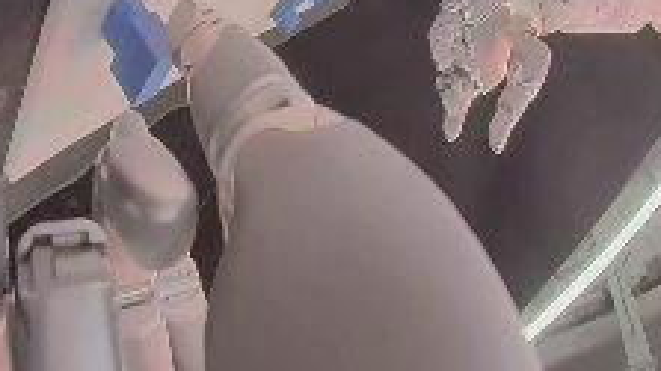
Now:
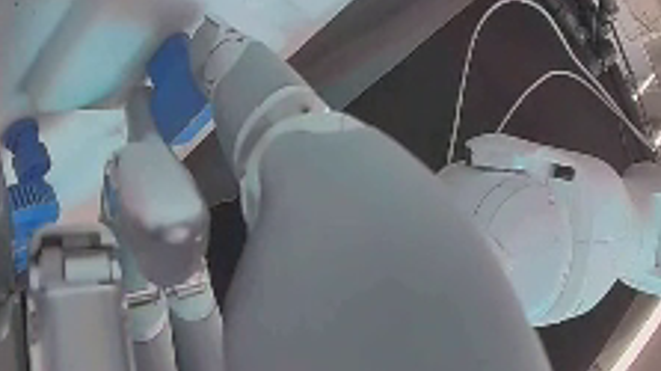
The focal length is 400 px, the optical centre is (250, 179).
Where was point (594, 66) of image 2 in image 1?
out of view
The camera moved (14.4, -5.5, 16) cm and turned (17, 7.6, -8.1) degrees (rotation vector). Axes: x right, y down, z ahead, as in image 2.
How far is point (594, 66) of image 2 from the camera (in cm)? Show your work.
Match in image 1: out of view, so can't triangulate
Depth ≈ 49.6 cm
